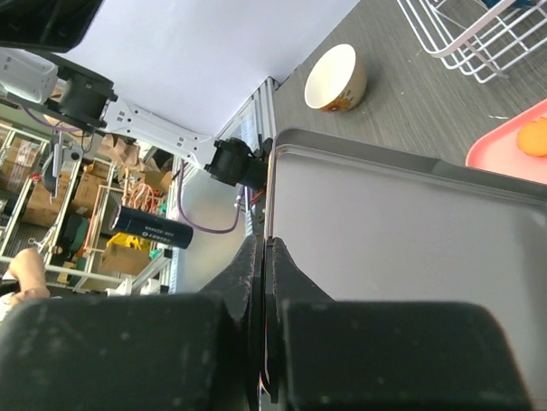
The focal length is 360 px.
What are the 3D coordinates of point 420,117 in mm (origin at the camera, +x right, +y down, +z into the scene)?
(208, -124, 495)

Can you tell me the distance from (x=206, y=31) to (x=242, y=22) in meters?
0.086

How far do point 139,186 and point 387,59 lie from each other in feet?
9.198

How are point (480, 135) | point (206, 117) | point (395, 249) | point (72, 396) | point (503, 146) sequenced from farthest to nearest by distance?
point (206, 117) → point (480, 135) → point (503, 146) → point (395, 249) → point (72, 396)

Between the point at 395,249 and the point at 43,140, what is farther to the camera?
the point at 43,140

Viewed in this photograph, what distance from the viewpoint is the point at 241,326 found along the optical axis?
0.046m

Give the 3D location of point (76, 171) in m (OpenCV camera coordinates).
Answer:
(-2.119, -0.366, 3.780)

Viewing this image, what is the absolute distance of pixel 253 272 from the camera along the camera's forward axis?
0.100 meters

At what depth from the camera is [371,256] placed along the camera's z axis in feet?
0.581

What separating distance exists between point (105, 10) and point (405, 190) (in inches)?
32.05

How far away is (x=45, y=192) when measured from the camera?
11.652 feet

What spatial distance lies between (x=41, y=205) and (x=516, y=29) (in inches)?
157.75

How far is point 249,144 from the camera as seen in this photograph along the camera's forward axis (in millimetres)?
888

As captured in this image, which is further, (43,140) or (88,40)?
(43,140)

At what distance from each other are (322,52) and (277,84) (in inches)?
7.68

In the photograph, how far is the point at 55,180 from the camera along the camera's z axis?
0.864 m

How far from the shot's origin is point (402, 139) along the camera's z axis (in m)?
0.509

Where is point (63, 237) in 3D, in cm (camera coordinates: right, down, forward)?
(-209.3, 31.9, 351.0)

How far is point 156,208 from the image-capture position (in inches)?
121.66

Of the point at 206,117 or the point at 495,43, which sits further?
the point at 206,117

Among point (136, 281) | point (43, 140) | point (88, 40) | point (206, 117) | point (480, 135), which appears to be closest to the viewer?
point (480, 135)

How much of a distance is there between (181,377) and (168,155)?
2021 mm

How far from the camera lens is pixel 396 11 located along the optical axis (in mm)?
602
